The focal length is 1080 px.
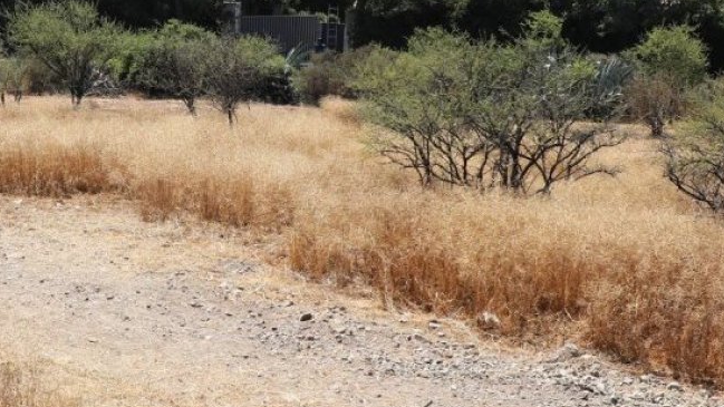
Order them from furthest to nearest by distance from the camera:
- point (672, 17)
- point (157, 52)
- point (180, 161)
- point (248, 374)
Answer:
point (672, 17) > point (157, 52) > point (180, 161) > point (248, 374)

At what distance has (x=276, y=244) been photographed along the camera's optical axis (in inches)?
424

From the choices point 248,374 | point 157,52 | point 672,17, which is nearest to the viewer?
point 248,374

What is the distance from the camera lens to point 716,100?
50.2 feet

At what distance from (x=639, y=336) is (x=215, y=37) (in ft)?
62.7

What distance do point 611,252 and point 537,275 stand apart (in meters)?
0.62

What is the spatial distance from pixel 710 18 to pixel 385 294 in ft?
114

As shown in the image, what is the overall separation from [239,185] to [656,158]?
30.0ft

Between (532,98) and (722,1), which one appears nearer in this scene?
(532,98)

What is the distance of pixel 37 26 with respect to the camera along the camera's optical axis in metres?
25.5

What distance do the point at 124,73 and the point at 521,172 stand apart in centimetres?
2028

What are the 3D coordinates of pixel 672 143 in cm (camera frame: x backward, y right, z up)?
(-2276, 606, 123)

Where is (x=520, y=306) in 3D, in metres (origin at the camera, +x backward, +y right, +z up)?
(-9.28, 1.27, -0.84)

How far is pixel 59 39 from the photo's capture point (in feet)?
82.1

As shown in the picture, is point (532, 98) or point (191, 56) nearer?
point (532, 98)

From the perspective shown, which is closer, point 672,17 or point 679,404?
point 679,404

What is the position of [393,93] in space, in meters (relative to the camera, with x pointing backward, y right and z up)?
(-15.64, 0.41, 1.58)

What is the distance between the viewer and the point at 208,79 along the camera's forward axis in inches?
949

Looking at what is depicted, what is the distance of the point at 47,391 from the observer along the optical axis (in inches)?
250

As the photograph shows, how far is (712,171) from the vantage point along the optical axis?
13.8 m

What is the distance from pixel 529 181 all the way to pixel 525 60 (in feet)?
7.16

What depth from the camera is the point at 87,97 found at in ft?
90.4

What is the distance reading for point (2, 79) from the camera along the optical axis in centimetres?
2182
